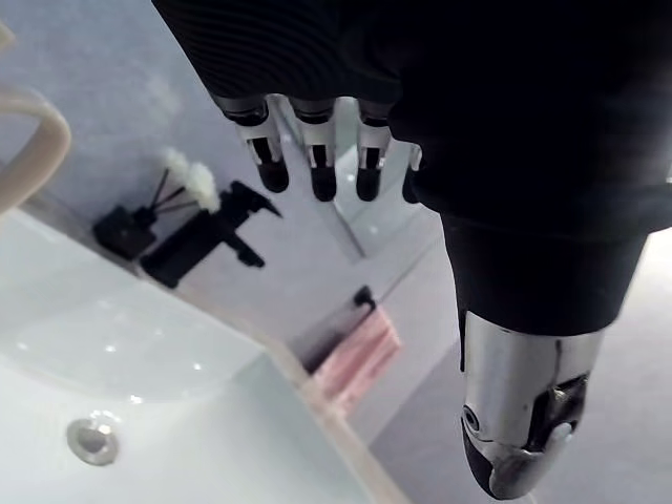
[request] Who's farther from the camera here, pixel 298,324 or pixel 209,389?
[reply] Pixel 298,324, it's more distant.
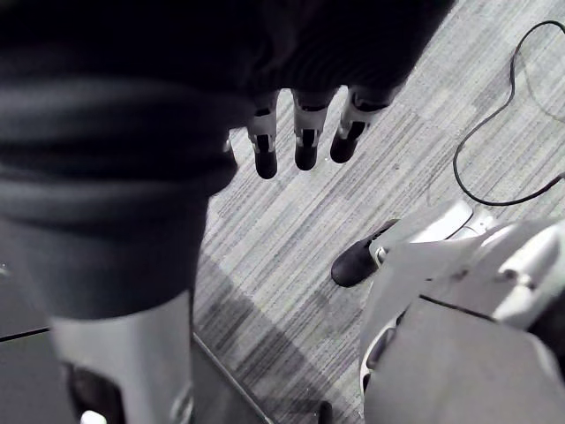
[request] Who's farther from the camera here, pixel 49,49 or pixel 183,346?
[reply] Pixel 183,346, it's more distant.
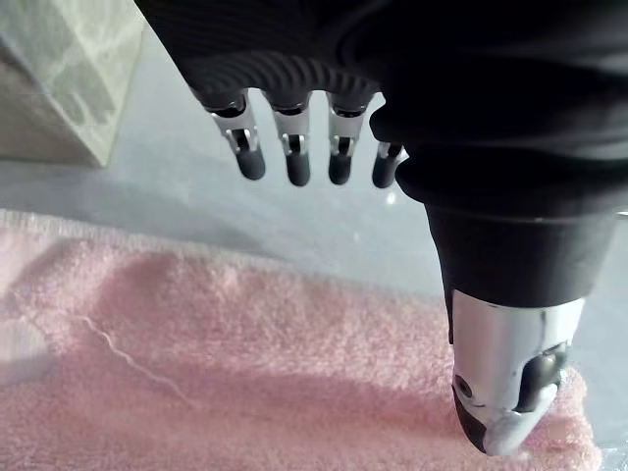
[request] Who's farther from the camera here, pixel 315,32 or pixel 384,316?
[reply] Pixel 384,316, it's more distant.
